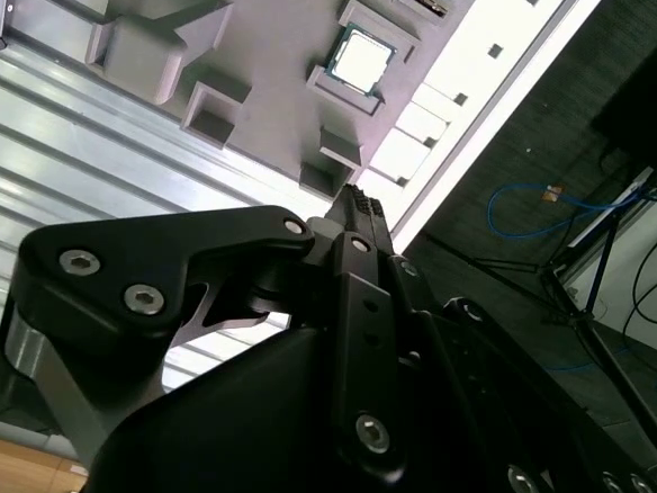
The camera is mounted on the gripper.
Query: the depth at the point at (123, 10) in cm?
Result: 30.1 cm.
Query: Farther one, the point at (601, 438) or the point at (605, 334)?
Result: Probably the point at (605, 334).
Query: What depth would a depth sensor at the camera report for the point at (240, 176) in cm?
Result: Around 37.6 cm.
Query: The point at (344, 6) and the point at (408, 185): which of them is farther from the lens?
Result: The point at (408, 185) is more distant.
Query: Please report the distance between the lens and the point at (140, 247). (in cm)
Result: Somewhere near 8.4 cm.
Query: what's the real distance the point at (140, 247) to the point at (344, 6)
(in cm)
Result: Just about 27.2 cm.
Query: What is the true 3D distance from the point at (123, 10) to the point at (240, 176) in cm?
Result: Roughly 14.4 cm in a straight line.
